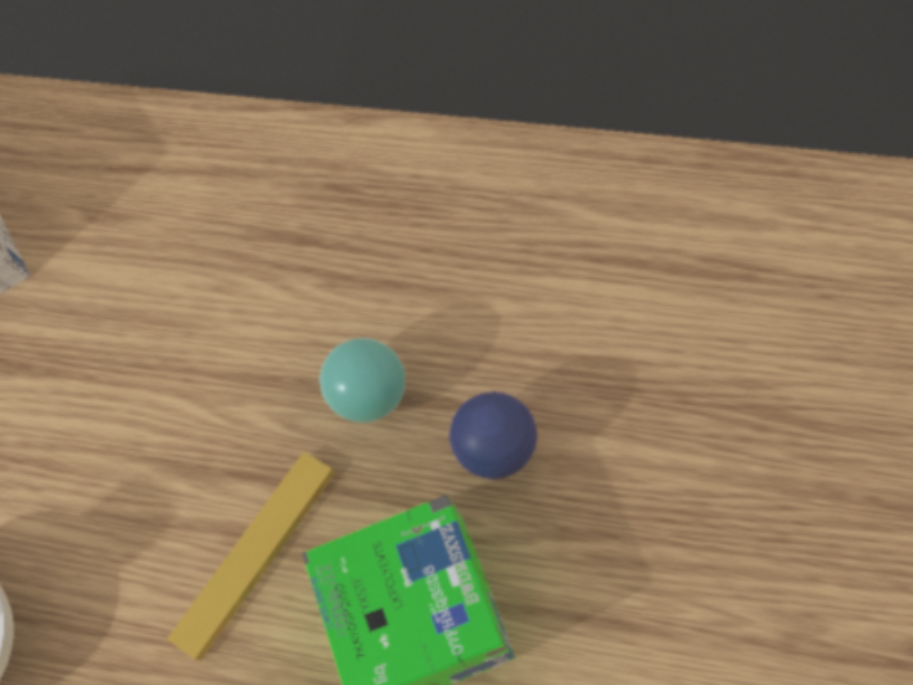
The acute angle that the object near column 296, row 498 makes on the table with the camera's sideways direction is 55°.
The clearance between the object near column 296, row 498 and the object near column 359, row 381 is 2.4 cm.
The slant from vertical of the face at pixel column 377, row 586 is 90°.
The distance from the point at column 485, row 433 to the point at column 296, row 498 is 10.1 cm.
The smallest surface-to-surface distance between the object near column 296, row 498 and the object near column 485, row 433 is 6.1 cm.
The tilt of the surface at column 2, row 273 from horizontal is 90°.
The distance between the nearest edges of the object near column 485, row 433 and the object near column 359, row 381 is 3.0 cm.
